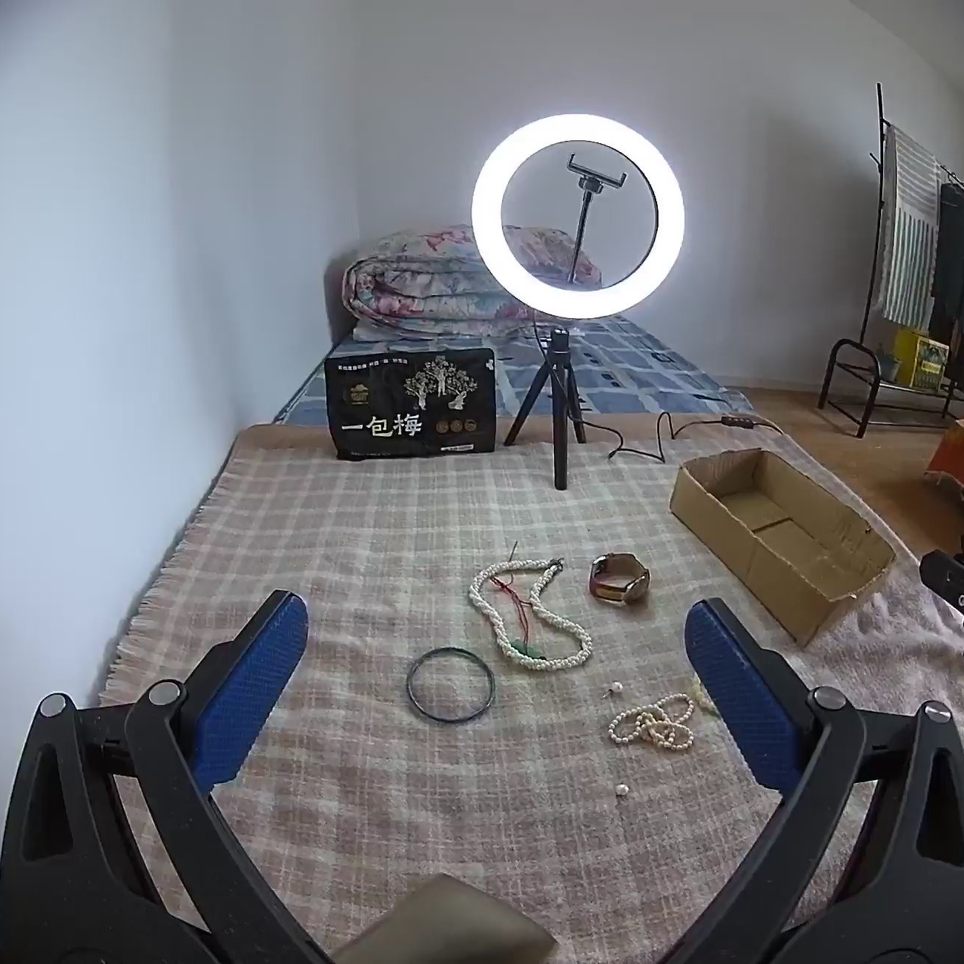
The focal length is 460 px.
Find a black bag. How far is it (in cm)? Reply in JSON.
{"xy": [397, 403], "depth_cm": 61.5}
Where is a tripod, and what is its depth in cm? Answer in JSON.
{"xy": [558, 360], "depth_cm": 58.0}
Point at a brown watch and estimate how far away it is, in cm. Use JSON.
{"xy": [615, 563], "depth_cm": 44.5}
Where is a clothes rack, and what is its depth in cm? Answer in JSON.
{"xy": [867, 373], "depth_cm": 155.8}
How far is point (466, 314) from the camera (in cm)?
125.6
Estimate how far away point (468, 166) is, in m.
1.428
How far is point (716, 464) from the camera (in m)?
0.537
